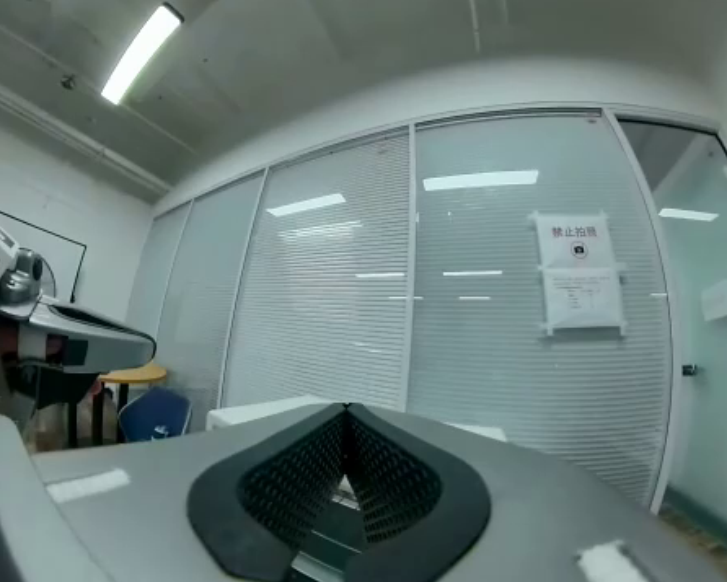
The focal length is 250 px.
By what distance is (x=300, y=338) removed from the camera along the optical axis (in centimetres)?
116.0

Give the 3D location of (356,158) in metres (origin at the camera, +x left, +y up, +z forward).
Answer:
(0.037, 0.770, 1.323)

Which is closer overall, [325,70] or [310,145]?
[310,145]

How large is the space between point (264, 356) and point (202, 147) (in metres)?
2.786

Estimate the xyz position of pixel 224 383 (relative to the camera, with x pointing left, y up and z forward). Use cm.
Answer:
(81.9, -55.6, 127.7)

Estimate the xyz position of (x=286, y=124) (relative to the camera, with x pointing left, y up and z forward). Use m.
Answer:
(0.622, 1.365, 1.717)

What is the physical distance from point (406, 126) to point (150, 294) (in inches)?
105.63

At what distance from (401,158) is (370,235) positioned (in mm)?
465

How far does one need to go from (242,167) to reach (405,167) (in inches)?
57.11

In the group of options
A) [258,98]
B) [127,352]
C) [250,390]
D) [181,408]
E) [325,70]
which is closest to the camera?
[127,352]

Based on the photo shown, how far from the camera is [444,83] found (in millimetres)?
1194

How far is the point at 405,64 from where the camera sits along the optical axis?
54.24 inches

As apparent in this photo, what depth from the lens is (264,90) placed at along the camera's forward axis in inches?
79.22

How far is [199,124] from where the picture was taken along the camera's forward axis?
2348 mm

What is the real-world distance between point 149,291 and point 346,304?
2303 mm

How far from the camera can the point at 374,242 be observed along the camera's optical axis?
3.728 ft

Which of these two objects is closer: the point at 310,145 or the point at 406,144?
the point at 406,144

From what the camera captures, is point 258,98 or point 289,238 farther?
point 258,98

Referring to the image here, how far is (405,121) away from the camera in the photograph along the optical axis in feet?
4.006

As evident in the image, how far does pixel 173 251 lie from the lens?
1.951 meters

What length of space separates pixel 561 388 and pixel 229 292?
176.0 cm

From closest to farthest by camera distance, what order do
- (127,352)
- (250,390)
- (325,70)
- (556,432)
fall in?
1. (127,352)
2. (556,432)
3. (250,390)
4. (325,70)

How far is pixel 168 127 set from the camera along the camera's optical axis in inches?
91.61
